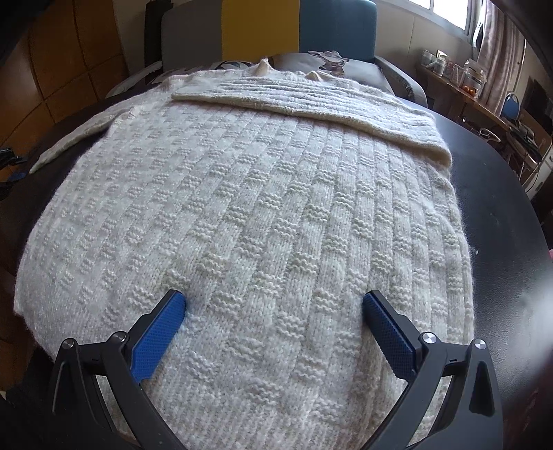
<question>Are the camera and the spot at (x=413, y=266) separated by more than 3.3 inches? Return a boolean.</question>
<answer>True</answer>
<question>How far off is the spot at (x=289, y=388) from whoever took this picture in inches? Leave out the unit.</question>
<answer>3</answer>
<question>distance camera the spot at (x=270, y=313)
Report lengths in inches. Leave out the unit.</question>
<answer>4</answer>
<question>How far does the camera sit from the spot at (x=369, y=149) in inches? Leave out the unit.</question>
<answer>7</answer>
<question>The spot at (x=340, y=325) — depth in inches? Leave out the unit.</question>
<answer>4</answer>
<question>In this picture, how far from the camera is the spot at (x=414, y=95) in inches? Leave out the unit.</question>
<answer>18</answer>
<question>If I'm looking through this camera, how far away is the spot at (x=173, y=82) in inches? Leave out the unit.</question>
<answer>12</answer>
